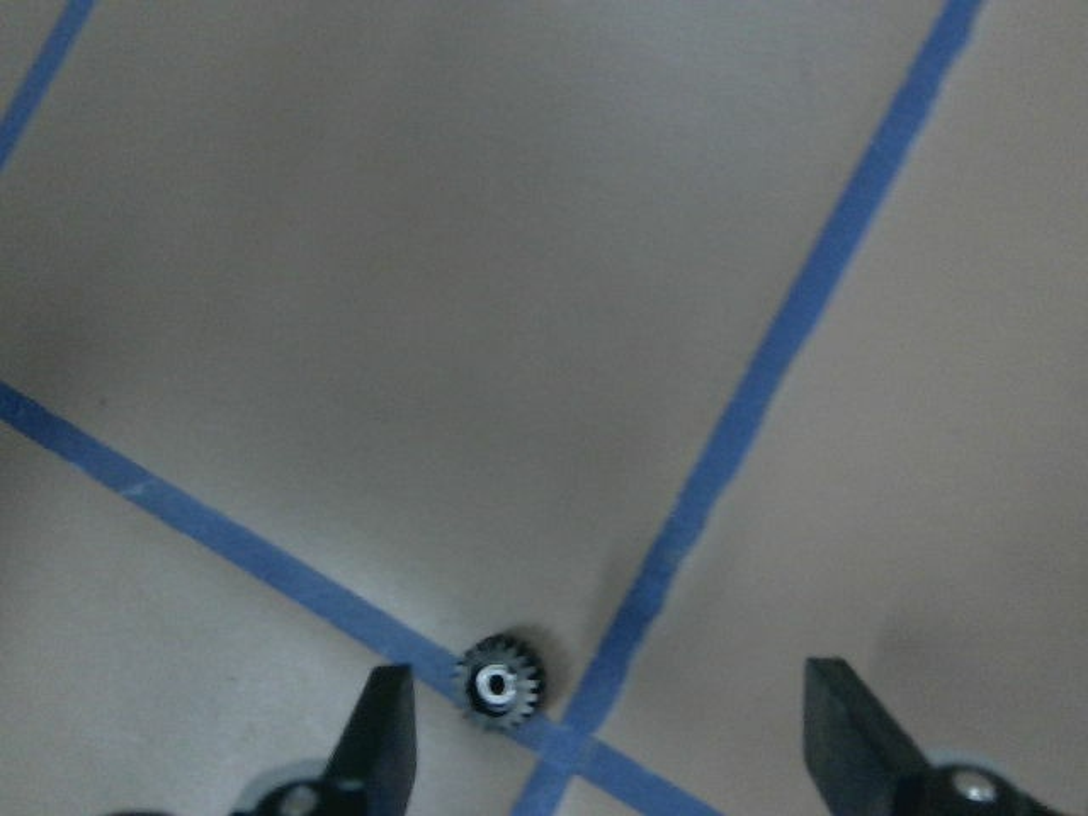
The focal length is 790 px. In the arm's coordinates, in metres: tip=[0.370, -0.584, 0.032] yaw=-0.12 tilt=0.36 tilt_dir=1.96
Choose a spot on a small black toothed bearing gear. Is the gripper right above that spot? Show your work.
Small black toothed bearing gear: at (500, 672)
Going straight down, the gripper lands at: (622, 670)
Gap right in the picture: about -0.029 m
Gap up in the picture: about 0.000 m
Picture right, in the arm's axes = (cos(yaw), sin(yaw)) = (cos(-0.12), sin(-0.12)) = (0.993, -0.120)
Picture up, in the arm's axes = (-sin(yaw), cos(yaw)) = (0.120, 0.993)
Move = gap right * picture right + gap up * picture up = -0.029 * (0.993, -0.120) + 0.000 * (0.120, 0.993) = (-0.029, 0.003) m
Target = tip + move = (0.370, -0.584) + (-0.029, 0.003) = (0.341, -0.581) m
Distance to move = sqrt((-0.029)^2 + 0.003^2) = 0.029 m
Lined up (within 0.02 m)? 0.029 >= 0.02, so no
